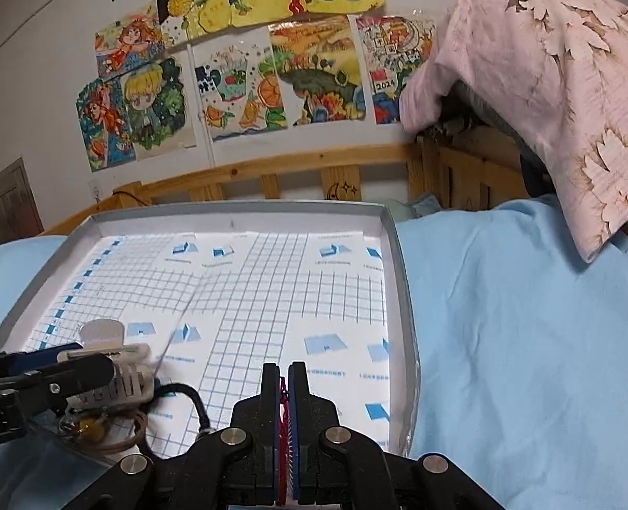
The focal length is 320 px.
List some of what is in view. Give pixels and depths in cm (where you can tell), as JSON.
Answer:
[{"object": "wooden bed rail", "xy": [301, 169], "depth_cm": 96.4}, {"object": "pink floral cloth", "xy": [576, 80]}, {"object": "red beaded string", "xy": [285, 439]}]

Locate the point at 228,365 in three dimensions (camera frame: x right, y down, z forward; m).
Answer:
(-0.055, 0.072, 0.194)

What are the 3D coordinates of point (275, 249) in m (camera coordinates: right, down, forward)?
(-0.035, -0.006, 0.294)

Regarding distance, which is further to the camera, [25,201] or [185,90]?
[25,201]

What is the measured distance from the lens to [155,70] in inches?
34.76

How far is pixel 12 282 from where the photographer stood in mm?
254

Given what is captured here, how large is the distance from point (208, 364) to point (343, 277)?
0.405 ft

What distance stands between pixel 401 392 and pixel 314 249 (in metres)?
0.158

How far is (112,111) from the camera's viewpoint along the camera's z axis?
0.943 metres

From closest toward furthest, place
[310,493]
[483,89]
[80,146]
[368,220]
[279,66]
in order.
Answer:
[310,493]
[368,220]
[483,89]
[279,66]
[80,146]

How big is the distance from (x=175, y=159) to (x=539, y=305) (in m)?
1.122

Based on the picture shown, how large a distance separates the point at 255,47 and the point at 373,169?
54.7 centimetres

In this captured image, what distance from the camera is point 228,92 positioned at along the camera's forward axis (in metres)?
0.923

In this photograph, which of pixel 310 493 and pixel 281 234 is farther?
pixel 281 234

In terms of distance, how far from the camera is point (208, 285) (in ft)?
0.848

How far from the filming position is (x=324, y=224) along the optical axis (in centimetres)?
30.7

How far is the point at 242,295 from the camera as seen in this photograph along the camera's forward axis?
9.71 inches

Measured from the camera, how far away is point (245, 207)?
12.33 inches
